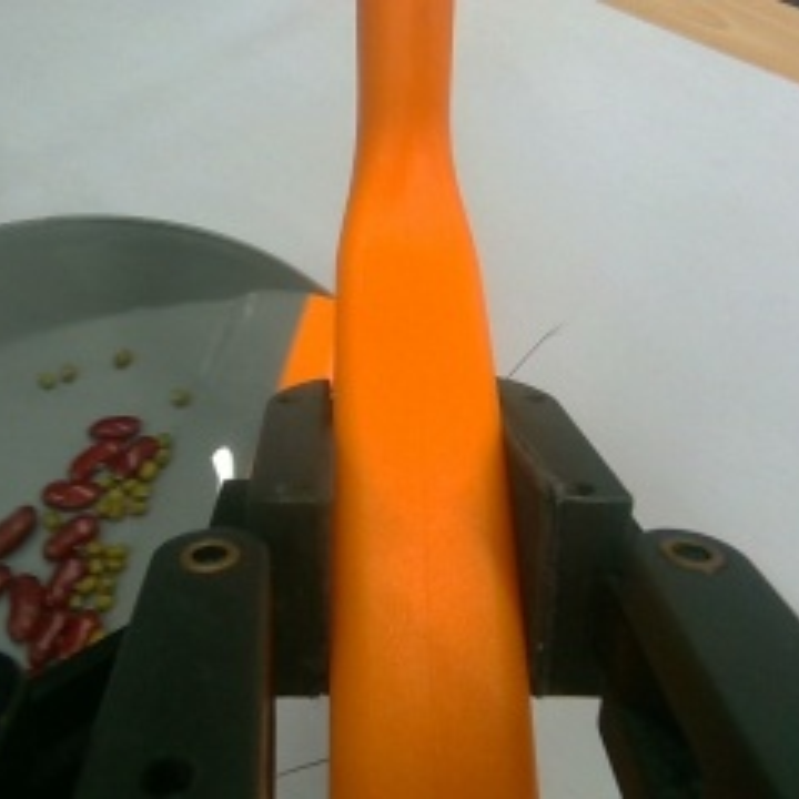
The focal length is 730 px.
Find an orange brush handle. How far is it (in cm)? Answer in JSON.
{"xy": [427, 687], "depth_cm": 7.4}
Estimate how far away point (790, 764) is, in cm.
4.6
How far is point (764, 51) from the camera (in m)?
0.349
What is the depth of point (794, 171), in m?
0.270
